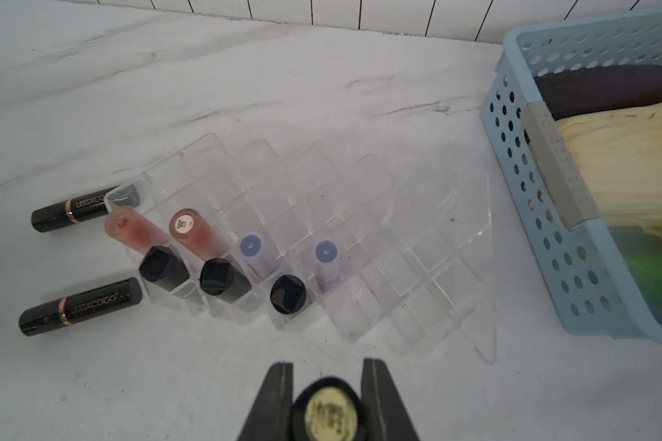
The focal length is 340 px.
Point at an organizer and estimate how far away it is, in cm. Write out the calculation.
Location: (418, 287)
Edge pixels: (290, 330), (322, 142)
Size in the image = sqrt((322 - 290)**2 + (330 - 142)**2) = 191 px
Physical size ~ 15.8 cm
Distance = focal length * physical size / size in the image = 340 * 15.8 / 191 = 28.1 cm
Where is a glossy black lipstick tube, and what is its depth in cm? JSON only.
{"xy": [68, 310], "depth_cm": 24.7}
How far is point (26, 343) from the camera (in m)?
0.26
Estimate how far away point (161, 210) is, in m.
0.30
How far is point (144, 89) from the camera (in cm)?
36.0
